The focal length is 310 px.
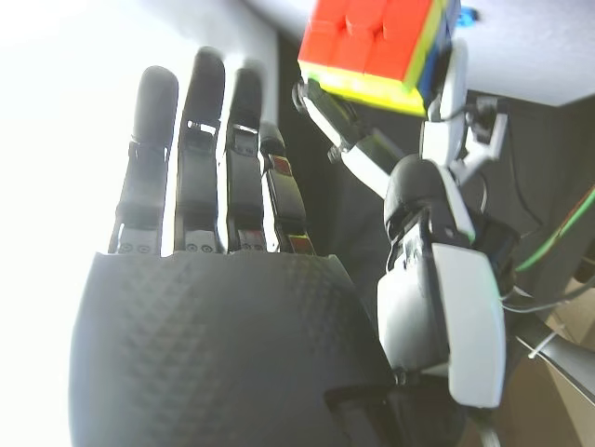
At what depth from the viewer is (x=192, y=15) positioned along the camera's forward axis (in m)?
0.412

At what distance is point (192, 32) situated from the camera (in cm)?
41.8
